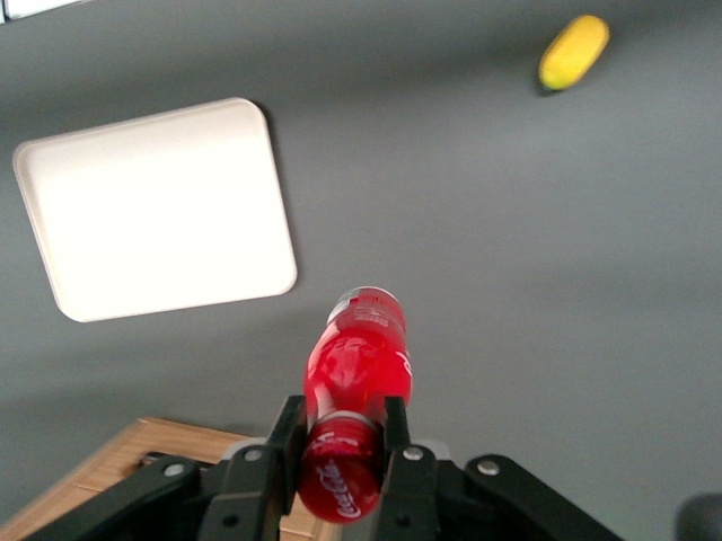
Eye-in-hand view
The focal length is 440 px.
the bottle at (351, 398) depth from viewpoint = 0.158 m
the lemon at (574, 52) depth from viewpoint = 0.477 m
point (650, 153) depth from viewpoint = 0.531 m
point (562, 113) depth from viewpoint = 0.531 m
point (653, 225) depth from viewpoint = 0.548 m
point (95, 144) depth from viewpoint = 0.592 m
